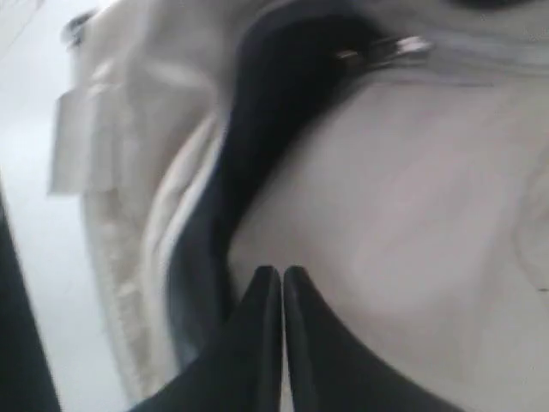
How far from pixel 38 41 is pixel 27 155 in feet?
0.28

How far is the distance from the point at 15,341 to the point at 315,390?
32.4 centimetres

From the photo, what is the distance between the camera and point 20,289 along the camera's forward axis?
31.0 centimetres

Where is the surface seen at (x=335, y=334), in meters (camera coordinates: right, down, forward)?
(0.012, 0.028, 0.082)

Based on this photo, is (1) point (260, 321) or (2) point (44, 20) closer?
(1) point (260, 321)

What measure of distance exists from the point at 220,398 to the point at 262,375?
10 mm

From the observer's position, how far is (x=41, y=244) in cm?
31.0

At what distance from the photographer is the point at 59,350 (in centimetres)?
30.4

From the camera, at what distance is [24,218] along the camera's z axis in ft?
1.03

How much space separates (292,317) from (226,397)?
3.3cm

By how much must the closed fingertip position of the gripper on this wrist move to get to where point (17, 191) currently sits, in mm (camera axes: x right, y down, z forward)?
(-190, -31, 195)

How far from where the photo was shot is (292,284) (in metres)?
0.10

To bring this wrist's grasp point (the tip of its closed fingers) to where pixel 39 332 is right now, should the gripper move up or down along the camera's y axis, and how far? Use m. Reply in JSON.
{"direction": "down", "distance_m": 0.070}

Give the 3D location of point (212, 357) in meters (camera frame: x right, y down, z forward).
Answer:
(-0.011, 0.030, 0.076)

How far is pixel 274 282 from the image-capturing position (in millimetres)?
108

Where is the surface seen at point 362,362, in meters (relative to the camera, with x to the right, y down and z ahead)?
(0.015, 0.029, 0.072)

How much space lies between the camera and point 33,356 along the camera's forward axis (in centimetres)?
30.7

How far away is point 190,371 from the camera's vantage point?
2.77 inches

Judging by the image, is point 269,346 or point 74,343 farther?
point 74,343

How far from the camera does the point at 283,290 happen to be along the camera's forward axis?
106 mm

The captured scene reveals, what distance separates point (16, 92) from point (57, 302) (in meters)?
0.16

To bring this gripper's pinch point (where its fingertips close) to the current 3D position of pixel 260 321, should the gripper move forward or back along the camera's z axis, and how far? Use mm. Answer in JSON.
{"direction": "back", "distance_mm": 32}

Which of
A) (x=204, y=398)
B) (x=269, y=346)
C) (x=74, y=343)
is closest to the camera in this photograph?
(x=204, y=398)

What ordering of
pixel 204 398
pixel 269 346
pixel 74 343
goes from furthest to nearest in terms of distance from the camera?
pixel 74 343 → pixel 269 346 → pixel 204 398

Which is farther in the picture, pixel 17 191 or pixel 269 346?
pixel 17 191

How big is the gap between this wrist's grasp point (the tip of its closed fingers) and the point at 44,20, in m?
0.30

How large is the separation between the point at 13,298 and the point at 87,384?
0.08 meters
